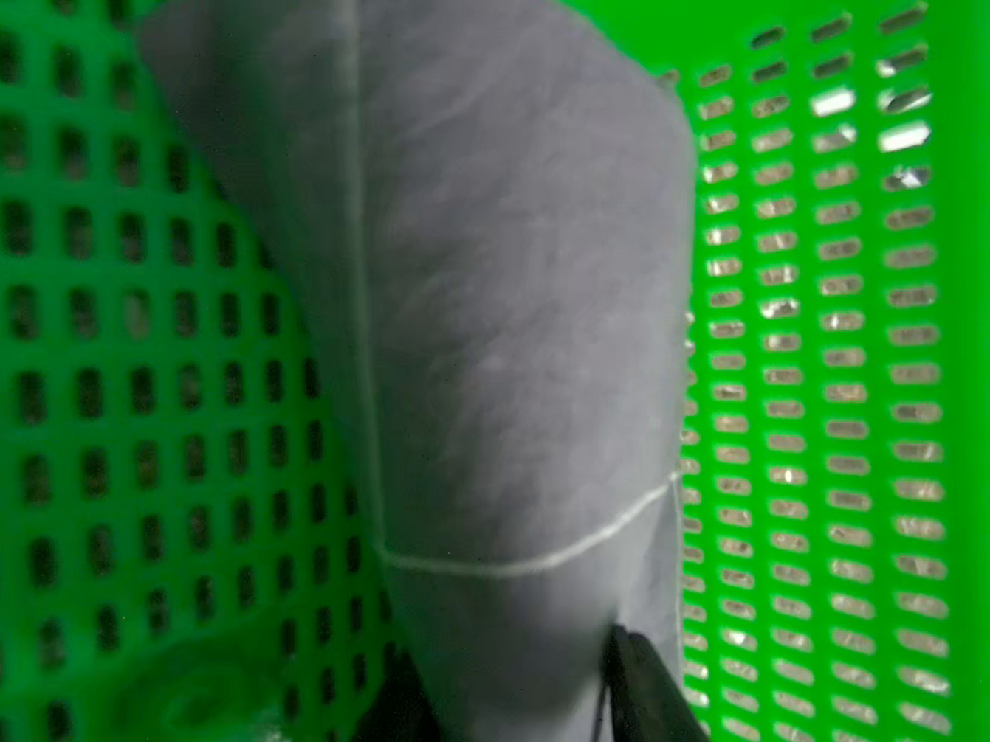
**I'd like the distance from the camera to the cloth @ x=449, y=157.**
It's 6 cm away.

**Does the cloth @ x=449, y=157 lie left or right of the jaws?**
I'm going with left.

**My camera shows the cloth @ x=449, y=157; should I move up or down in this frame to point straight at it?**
Up, in the camera frame.

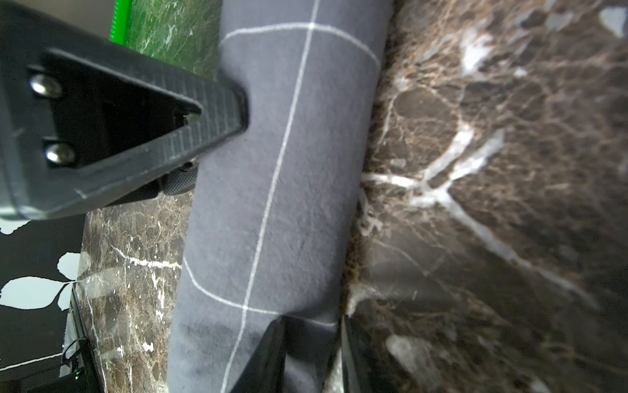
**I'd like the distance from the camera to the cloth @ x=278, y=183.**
It's 8 cm away.

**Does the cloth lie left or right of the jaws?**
I'm going with left.

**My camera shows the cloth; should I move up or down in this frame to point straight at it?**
Up, in the camera frame.

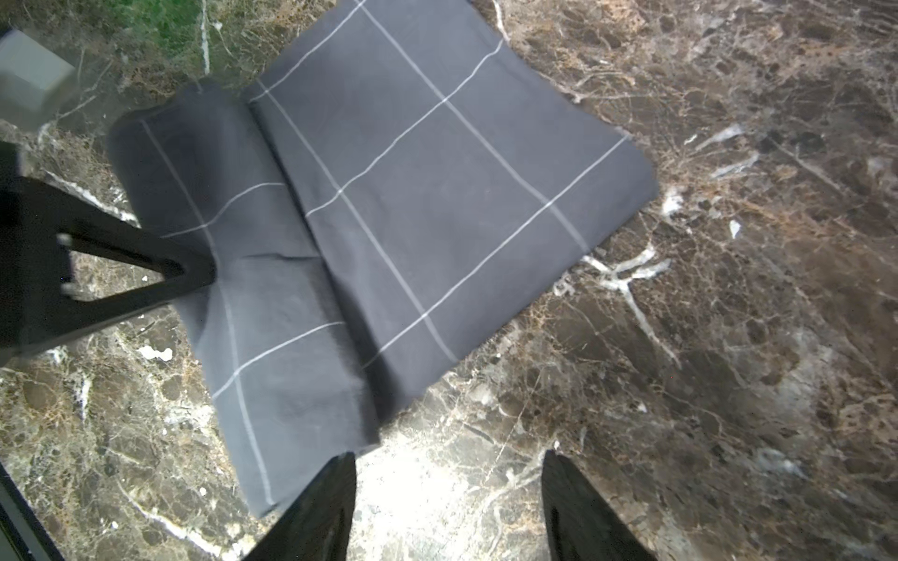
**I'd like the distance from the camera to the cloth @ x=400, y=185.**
It's 19 cm away.

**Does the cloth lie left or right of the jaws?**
I'm going with left.

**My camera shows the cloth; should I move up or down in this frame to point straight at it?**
Up, in the camera frame.

